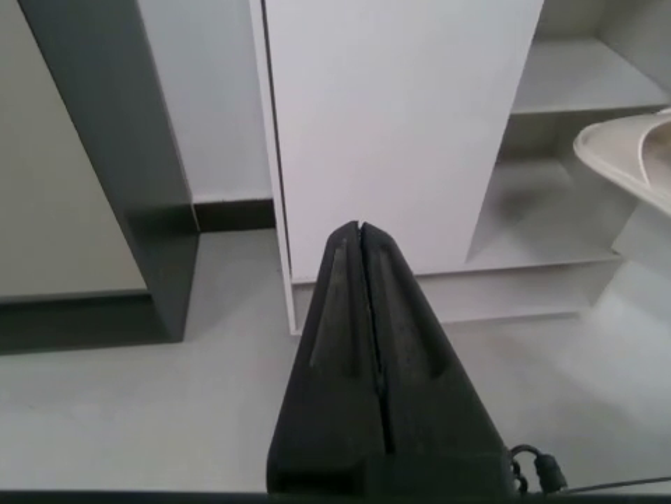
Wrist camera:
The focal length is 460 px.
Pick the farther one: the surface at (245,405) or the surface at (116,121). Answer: surface at (245,405)
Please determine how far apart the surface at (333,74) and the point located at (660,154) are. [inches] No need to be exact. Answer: 11
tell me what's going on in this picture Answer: a closed black gripper points out over a pale floor toward some white and grey furniture, with part of a cream object showing at the right edge.
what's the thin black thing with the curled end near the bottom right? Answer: it looks like a cable.
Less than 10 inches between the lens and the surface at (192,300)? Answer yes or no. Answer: no
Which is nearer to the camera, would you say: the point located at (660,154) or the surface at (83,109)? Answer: point located at (660,154)
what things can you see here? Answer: there's a black gripper, a white cabinet with open shelves, a grey piece of furniture, a curved cream object and a black cable on a pale floor.
